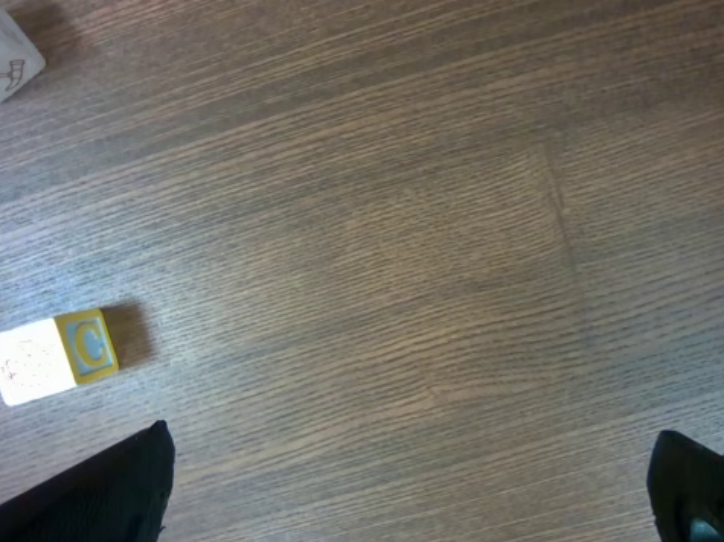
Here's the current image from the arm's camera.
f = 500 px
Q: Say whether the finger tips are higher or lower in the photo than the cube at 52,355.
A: In the photo, the finger tips appear lower than the cube at 52,355.
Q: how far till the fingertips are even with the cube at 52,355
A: Something like 9.0 centimetres.
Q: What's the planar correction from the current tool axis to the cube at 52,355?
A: You'd move 14.3 centimetres left and 3.9 centimetres down.
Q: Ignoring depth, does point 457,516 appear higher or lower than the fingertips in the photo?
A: Point 457,516 is lower in the photo.
